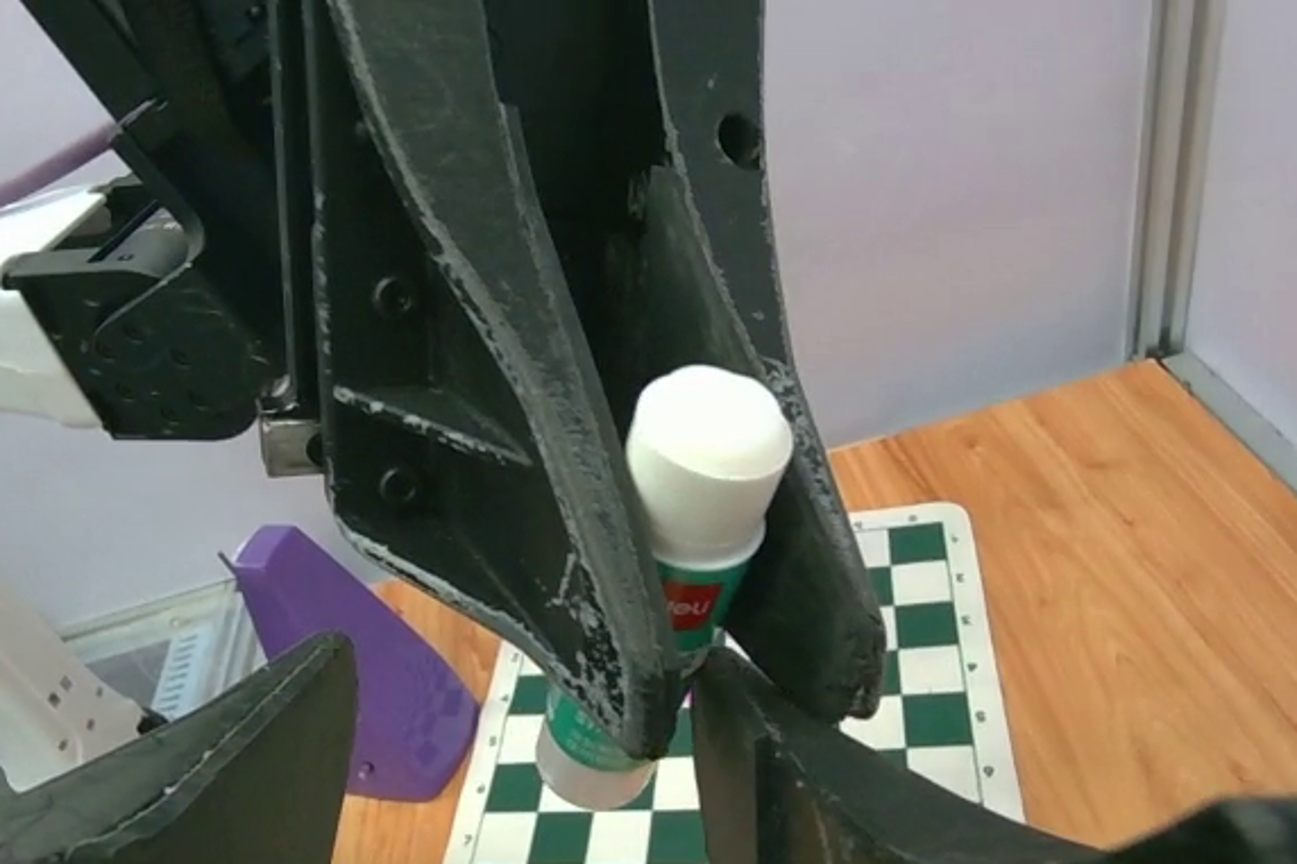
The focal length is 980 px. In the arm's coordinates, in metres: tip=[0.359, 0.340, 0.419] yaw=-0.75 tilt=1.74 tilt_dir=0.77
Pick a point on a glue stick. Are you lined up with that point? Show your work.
Glue stick: pixel (706, 452)
Where the gripper would land if it went straight down: (520, 656)
Offset right in the picture ≈ 0.034 m
Offset up in the picture ≈ -0.020 m, ignoring height (the point only appears above the landing spot because of the viewpoint)
Picture right, in the arm's axes = (cos(yaw), sin(yaw)) = (cos(-0.75), sin(-0.75)) = (0.732, -0.682)
Picture up, in the arm's axes = (-sin(yaw), cos(yaw)) = (0.682, 0.732)
Move = offset right * picture right + offset up * picture up = 0.034 * (0.732, -0.682) + (-0.020) * (0.682, 0.732) = (0.011, -0.038) m
Goal = tip + move = (0.359, 0.340) + (0.011, -0.038) = (0.370, 0.302) m
Length of the move = sqrt(0.011^2 + (-0.038)^2) = 0.040 m
Lined up (within 0.02 m)? 0.040 >= 0.02, so no
